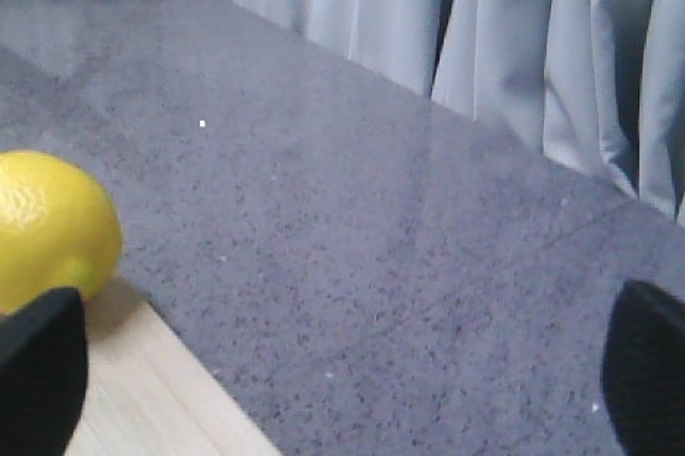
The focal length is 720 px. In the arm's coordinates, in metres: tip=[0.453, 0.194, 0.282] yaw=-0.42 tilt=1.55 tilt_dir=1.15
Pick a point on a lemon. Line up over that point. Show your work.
Lemon: at (27, 224)
Going straight down, the gripper lands: below the picture
Offset right in the picture ≈ -0.120 m
Offset up in the picture ≈ 0.151 m
Picture right, in the arm's axes = (cos(yaw), sin(yaw)) = (cos(-0.42), sin(-0.42)) = (0.913, -0.408)
Picture up, in the arm's axes = (-sin(yaw), cos(yaw)) = (0.408, 0.913)
Move = offset right × picture right + offset up × picture up = -0.120 × (0.913, -0.408) + 0.151 × (0.408, 0.913) = (-0.048, 0.187) m
Target = tip + move = (0.453, 0.194) + (-0.048, 0.187) = (0.405, 0.381) m
Distance to move = √((-0.048)² + 0.187²) = 0.193 m
Lined up already (within 0.02 m)? 0.193 ≥ 0.02, so no
